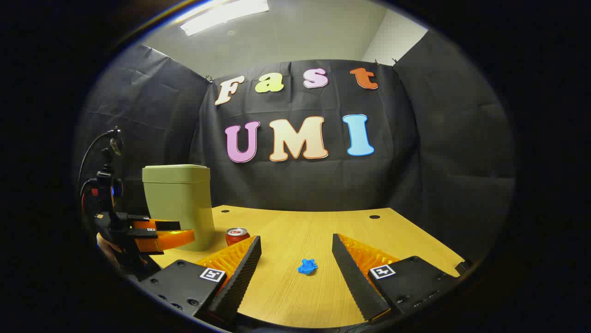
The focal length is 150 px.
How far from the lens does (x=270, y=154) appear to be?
923 mm

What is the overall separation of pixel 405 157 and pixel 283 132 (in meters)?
0.772

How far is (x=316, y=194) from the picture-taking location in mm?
850

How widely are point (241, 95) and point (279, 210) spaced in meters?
1.063

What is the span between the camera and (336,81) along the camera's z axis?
82.4cm

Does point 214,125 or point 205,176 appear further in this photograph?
point 214,125

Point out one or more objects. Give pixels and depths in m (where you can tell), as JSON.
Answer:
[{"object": "paper", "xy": [307, 267], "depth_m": 0.281}, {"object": "can", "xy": [237, 236]}, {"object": "bin", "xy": [177, 203], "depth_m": 0.302}]

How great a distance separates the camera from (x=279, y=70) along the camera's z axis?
3.072 feet

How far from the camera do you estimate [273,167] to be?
0.918m

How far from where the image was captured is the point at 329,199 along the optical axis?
2.725 feet

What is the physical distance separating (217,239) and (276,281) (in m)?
0.298

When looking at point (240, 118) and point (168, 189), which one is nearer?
point (168, 189)

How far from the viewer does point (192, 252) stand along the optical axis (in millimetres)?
322

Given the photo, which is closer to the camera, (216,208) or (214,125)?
(216,208)

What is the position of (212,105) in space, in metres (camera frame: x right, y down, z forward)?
(-0.712, -0.761, 1.046)

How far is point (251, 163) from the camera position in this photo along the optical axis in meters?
0.958

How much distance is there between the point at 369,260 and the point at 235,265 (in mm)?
95

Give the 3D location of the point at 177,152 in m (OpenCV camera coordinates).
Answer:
(-0.892, -0.251, 0.903)
